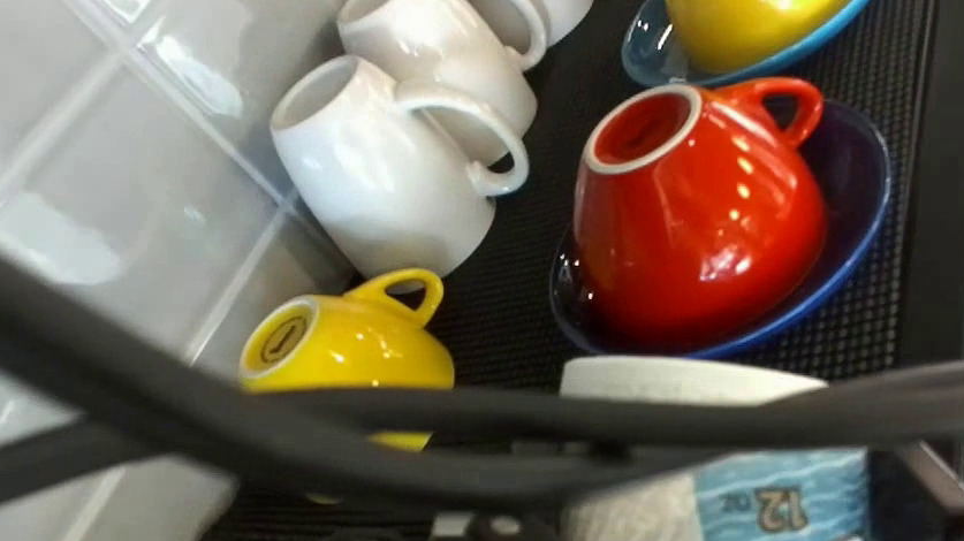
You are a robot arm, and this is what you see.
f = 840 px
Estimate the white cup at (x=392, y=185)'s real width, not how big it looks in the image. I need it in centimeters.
12.0 cm
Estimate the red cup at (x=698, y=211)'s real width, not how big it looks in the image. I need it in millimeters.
88 mm
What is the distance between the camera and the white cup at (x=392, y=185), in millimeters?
416 mm
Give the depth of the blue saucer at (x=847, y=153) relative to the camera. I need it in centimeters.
31.0 cm
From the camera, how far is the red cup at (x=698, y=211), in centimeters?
28.1 cm
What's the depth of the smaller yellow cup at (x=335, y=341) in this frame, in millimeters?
350 mm
